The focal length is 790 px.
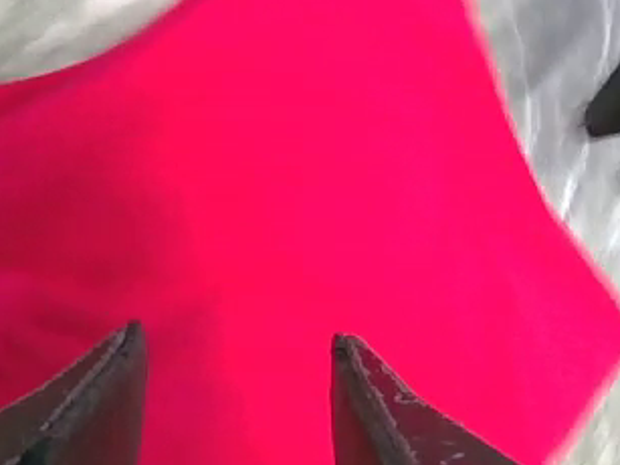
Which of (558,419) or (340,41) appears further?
(558,419)

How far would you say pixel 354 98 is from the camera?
0.26m

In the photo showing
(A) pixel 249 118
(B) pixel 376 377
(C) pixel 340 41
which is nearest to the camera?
(B) pixel 376 377

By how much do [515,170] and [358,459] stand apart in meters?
0.22

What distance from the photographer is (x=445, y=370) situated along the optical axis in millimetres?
282

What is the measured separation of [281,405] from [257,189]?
0.07m

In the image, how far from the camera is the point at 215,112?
0.741ft

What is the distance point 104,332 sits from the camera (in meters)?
0.21

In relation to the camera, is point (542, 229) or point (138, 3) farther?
point (542, 229)

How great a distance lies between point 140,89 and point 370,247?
0.306 feet

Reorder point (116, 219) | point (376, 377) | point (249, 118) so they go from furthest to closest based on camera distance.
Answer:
point (249, 118), point (116, 219), point (376, 377)

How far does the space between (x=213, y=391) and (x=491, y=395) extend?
0.12m

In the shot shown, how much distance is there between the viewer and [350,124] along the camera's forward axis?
0.844 ft

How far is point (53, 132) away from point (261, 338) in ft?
0.28

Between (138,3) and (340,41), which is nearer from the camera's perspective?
(138,3)

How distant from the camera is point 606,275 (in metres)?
0.37

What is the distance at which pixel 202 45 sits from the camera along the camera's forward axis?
0.22 m

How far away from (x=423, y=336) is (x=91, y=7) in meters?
0.15

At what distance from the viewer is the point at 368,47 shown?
0.26m

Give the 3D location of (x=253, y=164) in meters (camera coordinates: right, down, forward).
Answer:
(-0.017, -0.020, 0.234)

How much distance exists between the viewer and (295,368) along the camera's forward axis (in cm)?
24.2

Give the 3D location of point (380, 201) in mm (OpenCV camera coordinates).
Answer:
(23, -10, 265)

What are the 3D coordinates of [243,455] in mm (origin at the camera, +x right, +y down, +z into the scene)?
(-20, 65, 229)
